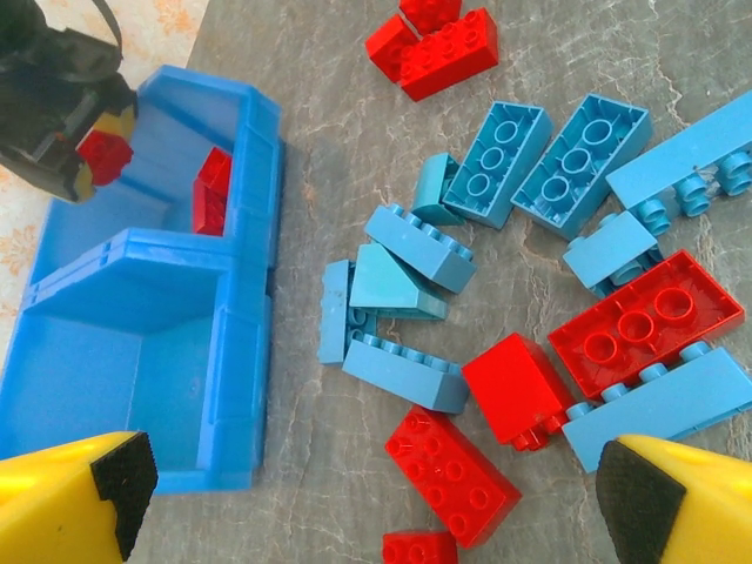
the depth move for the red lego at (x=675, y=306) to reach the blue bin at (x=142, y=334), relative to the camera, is farther
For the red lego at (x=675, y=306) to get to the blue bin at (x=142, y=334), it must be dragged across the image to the left.
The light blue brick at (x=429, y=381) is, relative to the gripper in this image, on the right.
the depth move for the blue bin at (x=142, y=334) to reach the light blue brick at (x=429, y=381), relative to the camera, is closer
